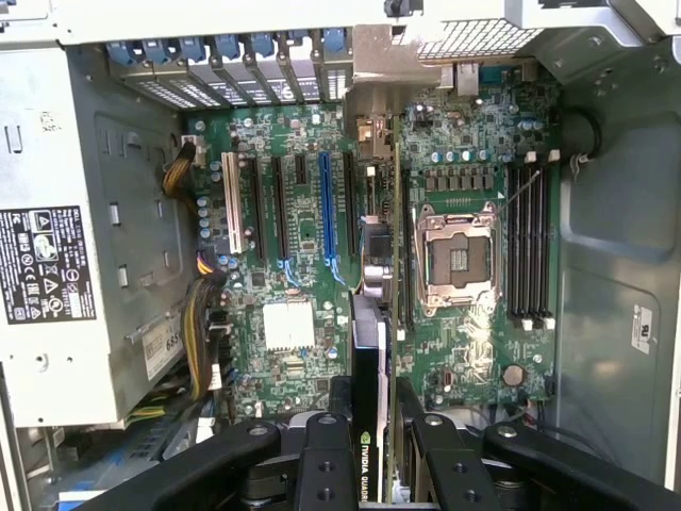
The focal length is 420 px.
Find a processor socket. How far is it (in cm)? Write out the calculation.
Location: (458, 245)
Opposite edges: (454, 214), (461, 304)
Span in pixels = sqrt((461 - 454)**2 + (304 - 214)**2) = 90 px
Real span ~ 8.2 cm
Depth = focal length * real span / span in pixels = 420 * 8.2 / 90 = 38.3 cm
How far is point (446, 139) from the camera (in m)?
0.36
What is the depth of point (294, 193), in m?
0.37
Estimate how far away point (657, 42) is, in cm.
22.1
